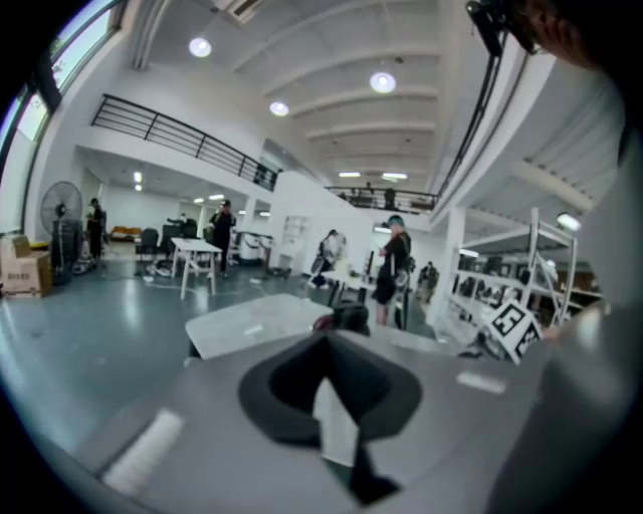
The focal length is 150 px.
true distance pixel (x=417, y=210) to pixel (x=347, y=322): 633.1 cm.
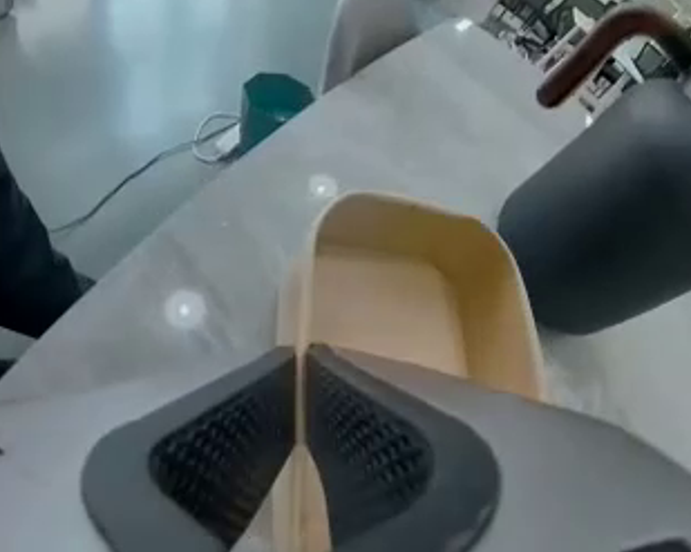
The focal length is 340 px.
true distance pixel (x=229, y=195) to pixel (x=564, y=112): 58.4 cm.
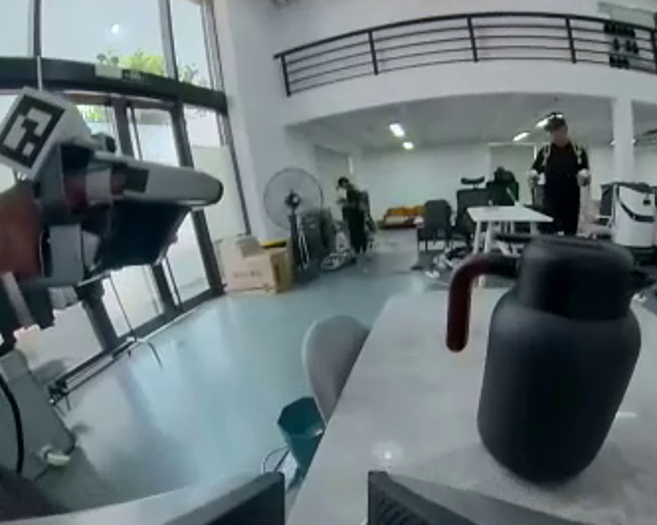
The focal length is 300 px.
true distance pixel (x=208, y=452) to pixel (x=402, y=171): 859.5 cm.
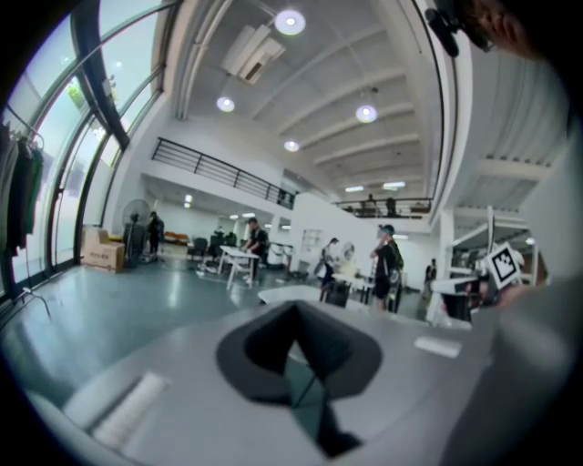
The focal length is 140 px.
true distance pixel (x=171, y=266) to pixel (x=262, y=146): 556.6 cm.
